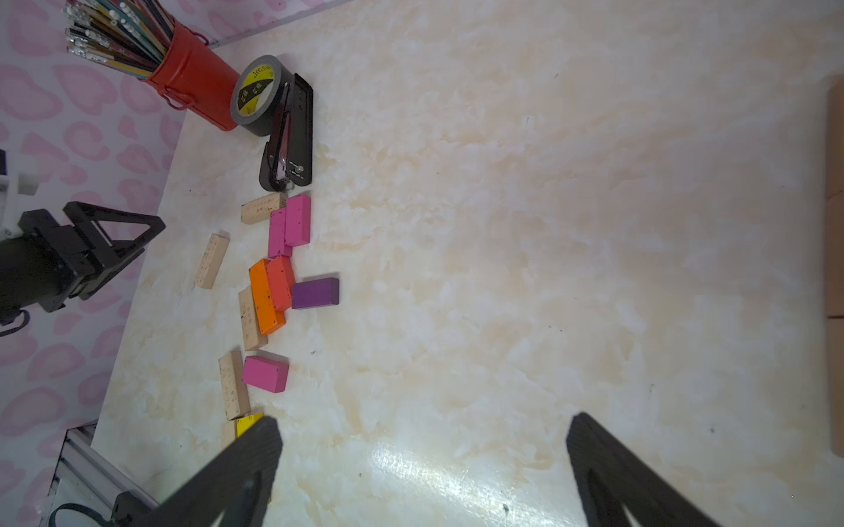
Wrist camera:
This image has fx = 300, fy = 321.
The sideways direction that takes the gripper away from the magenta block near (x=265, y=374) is right.
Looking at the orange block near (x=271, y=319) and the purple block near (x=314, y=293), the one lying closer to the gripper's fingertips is the purple block.
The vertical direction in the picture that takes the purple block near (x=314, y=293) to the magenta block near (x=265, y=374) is down.
